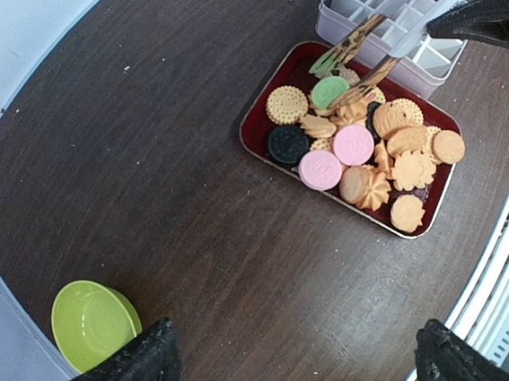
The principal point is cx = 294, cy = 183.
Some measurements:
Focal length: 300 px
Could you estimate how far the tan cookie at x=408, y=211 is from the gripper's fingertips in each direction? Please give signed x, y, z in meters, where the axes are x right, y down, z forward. (0.122, -0.024, 0.222)
